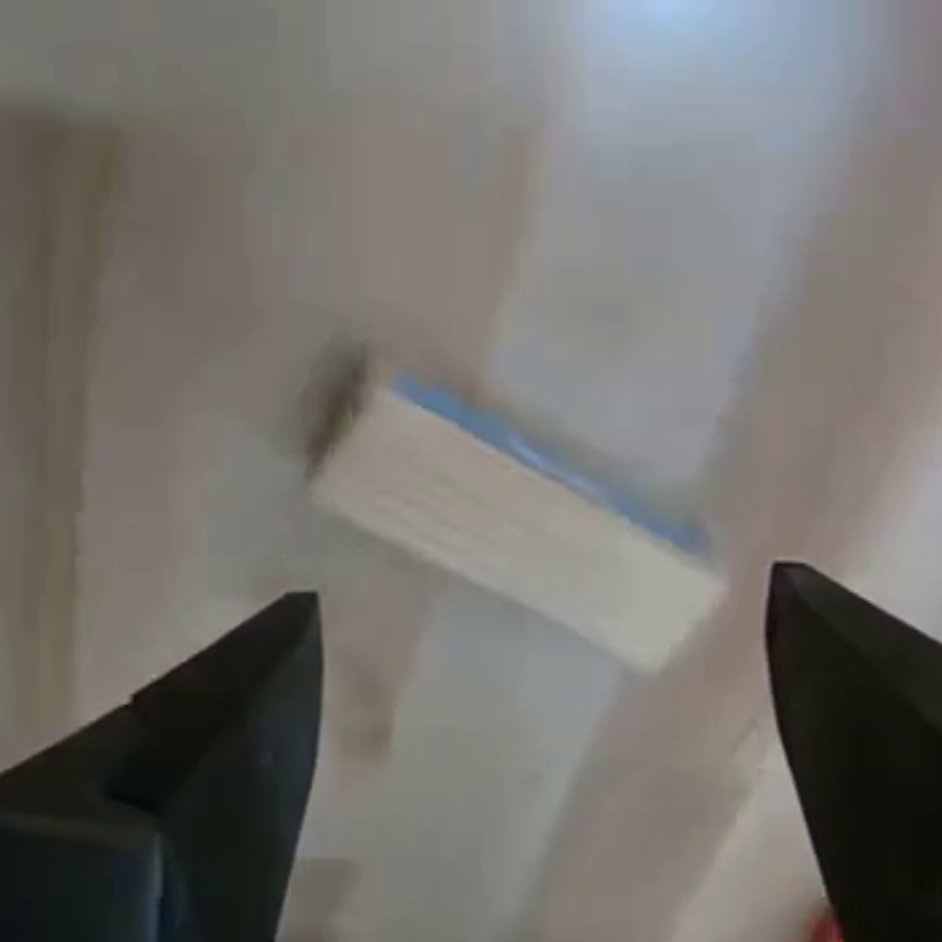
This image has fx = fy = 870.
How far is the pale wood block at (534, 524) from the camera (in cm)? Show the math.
Physical span ~ 8.1 cm
Opposite edges: (326, 418), (709, 613)
Span in the image = sqrt((709 - 326)**2 + (613 - 418)**2) = 430 px
Depth = focal length * physical span / span in the image = 870 * 8.1 / 430 = 16.4 cm
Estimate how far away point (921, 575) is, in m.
0.173
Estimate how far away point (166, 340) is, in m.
0.143
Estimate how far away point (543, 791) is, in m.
0.197
